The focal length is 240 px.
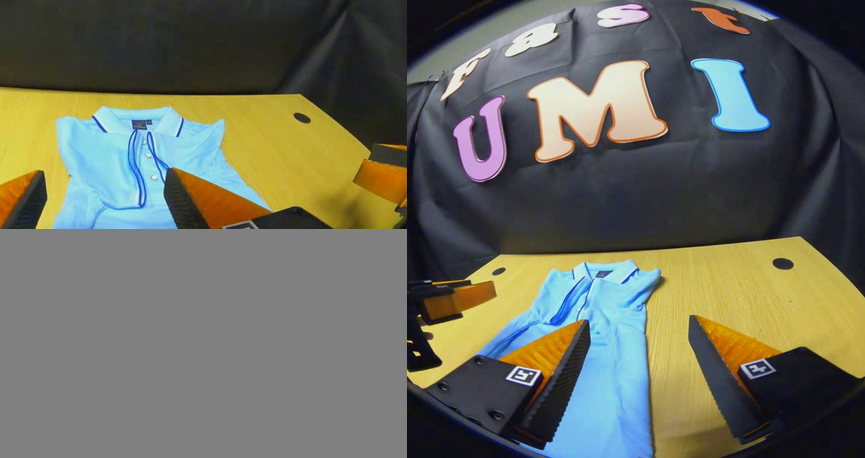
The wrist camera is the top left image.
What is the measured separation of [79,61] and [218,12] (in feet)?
1.007

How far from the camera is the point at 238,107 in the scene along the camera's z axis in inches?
22.13

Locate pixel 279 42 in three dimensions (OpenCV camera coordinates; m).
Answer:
(0.211, -0.193, 0.578)

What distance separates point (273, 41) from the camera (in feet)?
1.855

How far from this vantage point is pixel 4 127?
28.6 cm

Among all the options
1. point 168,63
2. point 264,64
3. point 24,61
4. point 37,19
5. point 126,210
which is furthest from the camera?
point 264,64

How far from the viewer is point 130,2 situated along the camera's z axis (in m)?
0.358

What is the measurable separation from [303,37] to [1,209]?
71.9 centimetres

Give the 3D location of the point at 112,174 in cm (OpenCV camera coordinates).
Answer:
(-11.4, 9.5, 29.2)

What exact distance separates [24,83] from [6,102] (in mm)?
64

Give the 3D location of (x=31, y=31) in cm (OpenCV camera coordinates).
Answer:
(-29.2, -16.4, 30.4)

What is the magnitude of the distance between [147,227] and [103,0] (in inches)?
15.70

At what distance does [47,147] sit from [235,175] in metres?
0.292

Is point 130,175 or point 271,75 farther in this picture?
point 271,75

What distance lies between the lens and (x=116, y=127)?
0.380 m

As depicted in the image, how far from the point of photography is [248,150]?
0.430m

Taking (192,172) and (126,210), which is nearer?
(126,210)

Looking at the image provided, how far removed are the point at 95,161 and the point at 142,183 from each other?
0.078 metres

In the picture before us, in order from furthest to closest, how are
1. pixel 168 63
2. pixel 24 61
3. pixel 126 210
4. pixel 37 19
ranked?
pixel 168 63, pixel 24 61, pixel 37 19, pixel 126 210

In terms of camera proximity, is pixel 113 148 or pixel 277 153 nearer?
pixel 113 148

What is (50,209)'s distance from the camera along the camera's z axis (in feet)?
0.731

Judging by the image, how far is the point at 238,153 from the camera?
418mm

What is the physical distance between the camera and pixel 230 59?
21.24 inches
